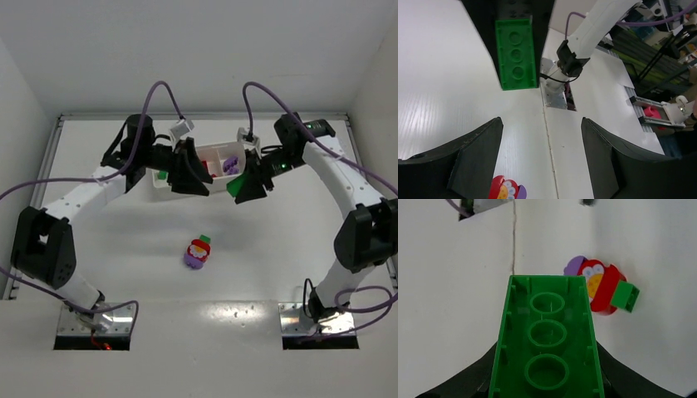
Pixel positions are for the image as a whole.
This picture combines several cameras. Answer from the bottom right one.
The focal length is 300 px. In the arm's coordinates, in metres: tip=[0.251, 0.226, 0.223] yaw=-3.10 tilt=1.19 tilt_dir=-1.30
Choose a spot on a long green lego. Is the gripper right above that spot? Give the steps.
Long green lego: at (548, 352)
Going straight down, the gripper lands at: (647, 366)
Error right in the picture ≈ 0.027 m (measured in the arm's xy plane; from this camera angle, the point appears left of the landing spot)
Error up in the picture ≈ -0.009 m (measured in the arm's xy plane; from this camera angle, the point appears above the landing spot)
Picture right, in the arm's axes = (cos(yaw), sin(yaw)) = (cos(-3.10), sin(-3.10)) = (-0.999, -0.042)
Picture up, in the arm's axes = (-sin(yaw), cos(yaw)) = (0.042, -0.999)
Move = error right * picture right + error up * picture up = 0.027 * (-0.999, -0.042) + (-0.009) * (0.042, -0.999) = (-0.027, 0.008) m
Goal = tip + move = (0.251, 0.226) + (-0.027, 0.008) = (0.224, 0.234) m
Distance to move = sqrt((-0.027)^2 + 0.008^2) = 0.028 m
Lined up (within 0.02 m)? 0.028 >= 0.02, so no
